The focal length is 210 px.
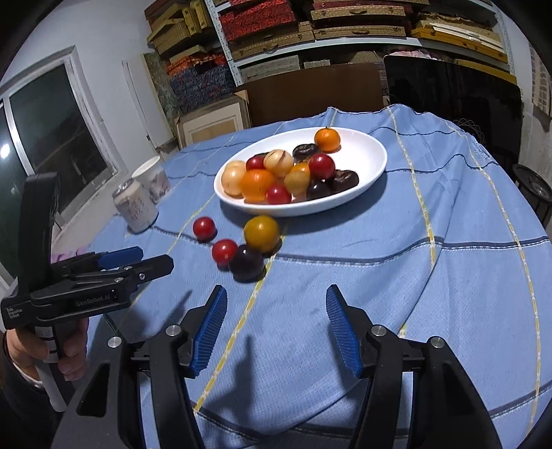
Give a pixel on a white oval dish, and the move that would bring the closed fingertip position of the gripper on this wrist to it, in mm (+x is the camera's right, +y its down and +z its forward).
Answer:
[375,152], offset (142, -157, 138)

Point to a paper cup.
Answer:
(153, 178)

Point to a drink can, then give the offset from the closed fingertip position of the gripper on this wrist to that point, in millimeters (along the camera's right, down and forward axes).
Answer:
[136, 204], offset (-245, -91, 179)

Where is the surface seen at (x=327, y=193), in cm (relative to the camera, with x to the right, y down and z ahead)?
(5.5, -4.6, 22.2)

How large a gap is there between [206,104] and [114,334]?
163.4cm

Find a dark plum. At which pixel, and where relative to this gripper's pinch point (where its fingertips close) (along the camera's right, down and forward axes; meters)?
(247,262), offset (-0.028, -0.013, 0.058)

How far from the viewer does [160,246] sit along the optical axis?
11.23 inches

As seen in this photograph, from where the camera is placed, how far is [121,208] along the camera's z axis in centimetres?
29.9

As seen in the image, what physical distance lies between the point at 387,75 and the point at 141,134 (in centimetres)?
161.0

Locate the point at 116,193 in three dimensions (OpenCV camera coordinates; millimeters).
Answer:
(-281, -73, 289)

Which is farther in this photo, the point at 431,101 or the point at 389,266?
the point at 431,101

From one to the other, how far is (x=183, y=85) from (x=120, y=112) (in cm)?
54.4

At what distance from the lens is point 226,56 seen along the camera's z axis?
0.98m

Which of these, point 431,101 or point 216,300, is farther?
point 431,101

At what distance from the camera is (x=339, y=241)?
0.672 ft

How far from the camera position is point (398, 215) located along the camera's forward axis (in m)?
0.21

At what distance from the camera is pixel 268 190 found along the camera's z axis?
9.51 inches

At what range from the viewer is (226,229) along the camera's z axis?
0.878ft

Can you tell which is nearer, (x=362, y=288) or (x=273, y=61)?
(x=362, y=288)

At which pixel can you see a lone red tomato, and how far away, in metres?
[204, 226], 0.249 metres

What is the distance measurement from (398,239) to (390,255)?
0.02m

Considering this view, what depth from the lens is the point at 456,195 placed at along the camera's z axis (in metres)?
0.18
